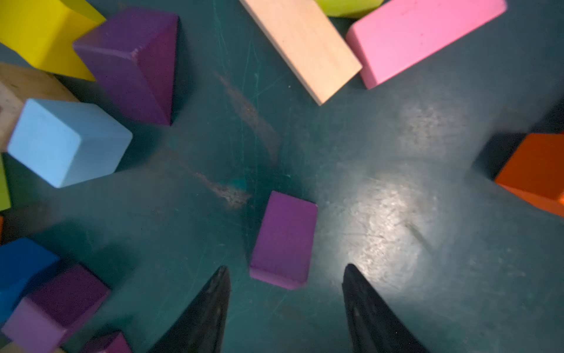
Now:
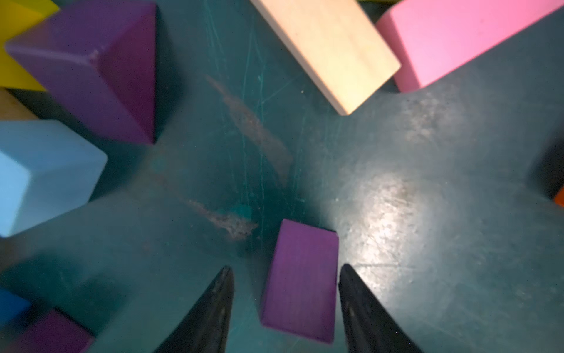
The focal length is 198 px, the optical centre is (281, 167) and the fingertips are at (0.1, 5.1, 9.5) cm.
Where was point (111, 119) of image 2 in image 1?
[139, 104]
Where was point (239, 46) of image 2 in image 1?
[241, 50]
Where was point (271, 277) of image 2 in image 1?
[259, 239]
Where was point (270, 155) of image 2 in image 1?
[262, 137]
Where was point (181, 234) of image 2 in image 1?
[188, 201]
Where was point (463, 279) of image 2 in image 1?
[423, 248]
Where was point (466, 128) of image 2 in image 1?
[421, 119]
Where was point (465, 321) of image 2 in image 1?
[426, 287]
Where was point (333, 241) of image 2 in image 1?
[312, 211]
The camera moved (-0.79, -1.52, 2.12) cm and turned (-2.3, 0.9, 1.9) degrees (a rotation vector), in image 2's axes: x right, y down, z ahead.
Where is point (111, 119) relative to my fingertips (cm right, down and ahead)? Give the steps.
Match in image 1: (139, 104)
Lens distortion: small, but non-square pixels can throw off triangulation
Depth by eye ~ 8.4 cm
Right of the camera = (x - centre x) * depth / focal length = (111 - 281) * 8.4 / 198 = -7.2 cm
Down from the camera = (y - centre y) * depth / focal length = (119 - 167) * 8.4 / 198 = -2.0 cm
From the fingertips = (right, down, depth) - fingertips = (-7.2, -2.0, 8.4) - (0.1, 5.1, 9.5) = (-7.3, -7.1, -1.1) cm
Between the fingers? no
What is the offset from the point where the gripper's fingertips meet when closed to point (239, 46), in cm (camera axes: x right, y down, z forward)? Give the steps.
Match in image 1: (241, 50)
Lens distortion: small
With the camera's turn undone = (241, 50) rotated by (2.3, -0.9, -1.9) degrees = (233, 40)
Parallax in x = 233 - 239 = -6 px, too small to triangulate
Depth by eye ~ 8.6 cm
Right of the camera ~ -1.8 cm
Down from the camera ~ -4.9 cm
From the fingertips = (right, down, depth) - fingertips = (-1.8, -4.9, 8.6) - (0.1, 5.1, 9.5) = (-1.9, -10.0, -0.9) cm
Between the fingers? no
